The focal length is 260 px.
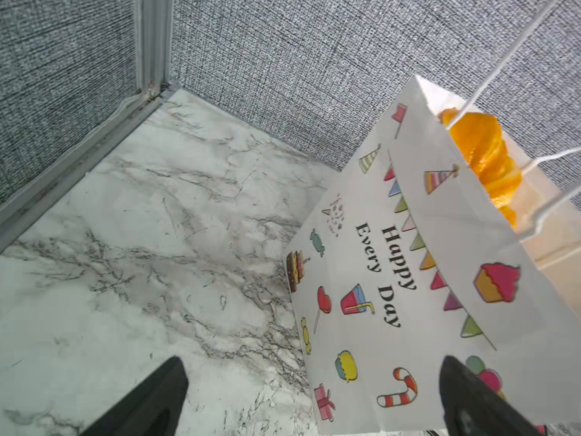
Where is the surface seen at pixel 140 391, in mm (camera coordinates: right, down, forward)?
(-44, 48, 80)

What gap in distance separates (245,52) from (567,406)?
0.550m

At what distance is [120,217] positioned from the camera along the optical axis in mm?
320

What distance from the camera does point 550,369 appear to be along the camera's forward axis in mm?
107

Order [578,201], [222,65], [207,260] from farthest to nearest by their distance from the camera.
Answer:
[578,201], [222,65], [207,260]

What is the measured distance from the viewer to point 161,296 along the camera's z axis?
288 mm

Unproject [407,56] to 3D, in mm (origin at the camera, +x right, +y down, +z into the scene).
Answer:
(200, -257, 431)

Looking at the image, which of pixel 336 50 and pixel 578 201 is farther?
pixel 578 201

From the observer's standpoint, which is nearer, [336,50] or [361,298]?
[361,298]

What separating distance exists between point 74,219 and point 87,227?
0.015 meters

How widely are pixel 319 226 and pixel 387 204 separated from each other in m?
0.093

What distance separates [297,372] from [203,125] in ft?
1.280

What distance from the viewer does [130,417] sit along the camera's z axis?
7.3 cm

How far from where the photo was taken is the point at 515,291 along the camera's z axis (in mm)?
119

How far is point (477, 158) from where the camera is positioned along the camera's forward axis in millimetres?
216

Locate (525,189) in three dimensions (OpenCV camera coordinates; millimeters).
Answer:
(208, -24, 214)

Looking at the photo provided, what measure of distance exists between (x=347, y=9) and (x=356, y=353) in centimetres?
45.8

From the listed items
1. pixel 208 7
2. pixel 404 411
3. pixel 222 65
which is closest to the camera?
pixel 404 411

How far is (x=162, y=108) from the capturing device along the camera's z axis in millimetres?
448

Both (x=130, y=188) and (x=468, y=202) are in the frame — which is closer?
(x=468, y=202)

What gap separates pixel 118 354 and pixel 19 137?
267mm

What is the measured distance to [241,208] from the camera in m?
0.396

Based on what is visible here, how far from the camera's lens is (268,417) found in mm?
262
